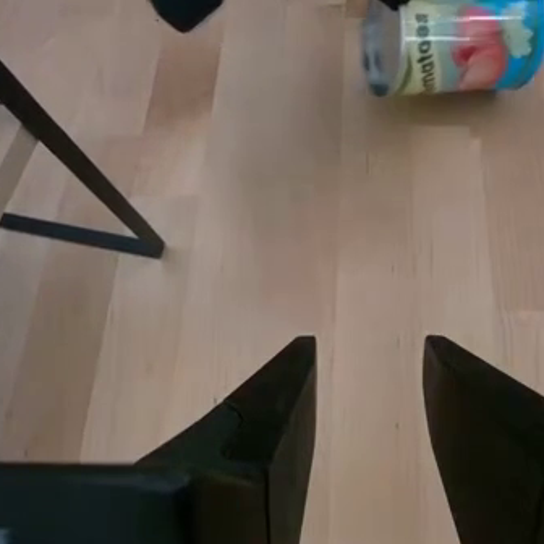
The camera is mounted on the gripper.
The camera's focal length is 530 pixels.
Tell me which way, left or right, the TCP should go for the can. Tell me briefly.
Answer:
For the can, it's right.
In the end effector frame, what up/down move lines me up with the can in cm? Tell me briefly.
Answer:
7.5 centimeters up in the wrist view.
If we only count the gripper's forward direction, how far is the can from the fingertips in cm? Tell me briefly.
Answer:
Approx. 24.2 centimeters.
